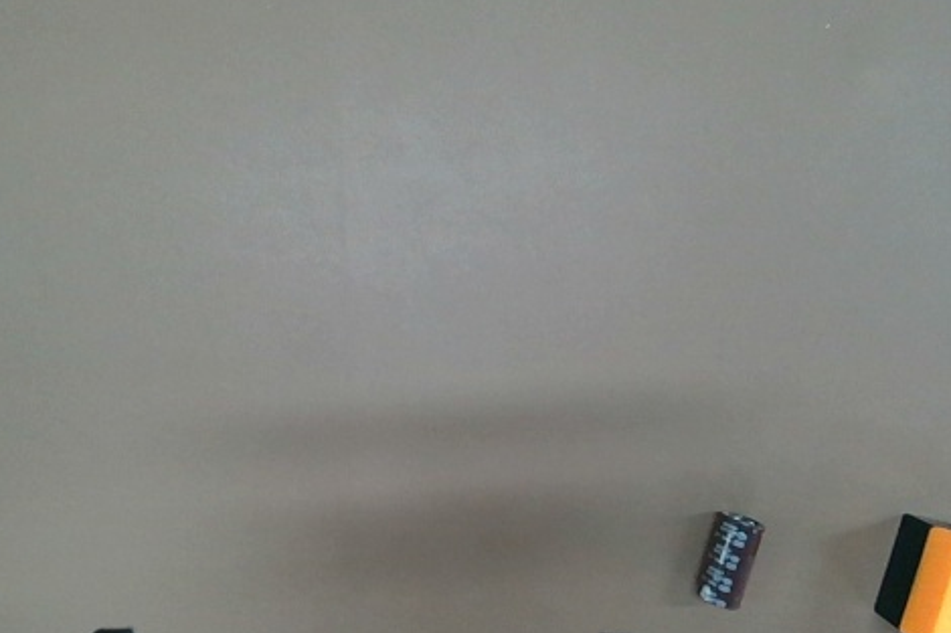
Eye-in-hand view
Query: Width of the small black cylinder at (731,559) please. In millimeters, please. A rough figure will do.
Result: 31
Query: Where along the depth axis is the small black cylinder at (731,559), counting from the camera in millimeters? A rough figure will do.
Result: 534
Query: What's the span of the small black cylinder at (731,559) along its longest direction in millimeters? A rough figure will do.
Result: 63
